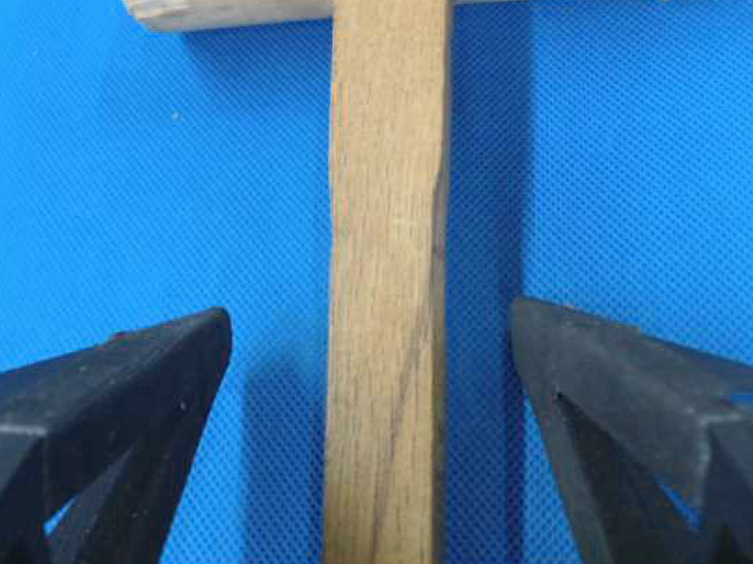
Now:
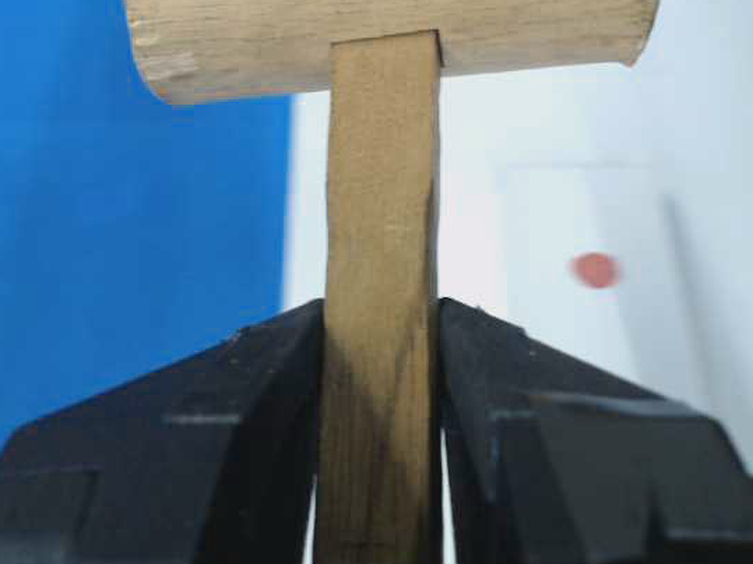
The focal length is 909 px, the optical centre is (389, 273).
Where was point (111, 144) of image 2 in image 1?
out of view
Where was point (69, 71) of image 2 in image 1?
out of view
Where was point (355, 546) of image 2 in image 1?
moved
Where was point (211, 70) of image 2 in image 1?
moved
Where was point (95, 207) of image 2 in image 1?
out of view
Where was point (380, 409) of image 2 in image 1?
moved
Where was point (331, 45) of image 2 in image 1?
moved
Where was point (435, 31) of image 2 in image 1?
moved
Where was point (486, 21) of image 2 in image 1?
moved
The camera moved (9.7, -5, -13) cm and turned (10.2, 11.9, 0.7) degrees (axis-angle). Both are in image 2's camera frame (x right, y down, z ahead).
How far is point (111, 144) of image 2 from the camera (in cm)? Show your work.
In image 1: out of view, so can't triangulate
Depth ≈ 38.4 cm
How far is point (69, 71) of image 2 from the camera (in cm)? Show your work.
In image 1: out of view, so can't triangulate
Depth ≈ 40.9 cm
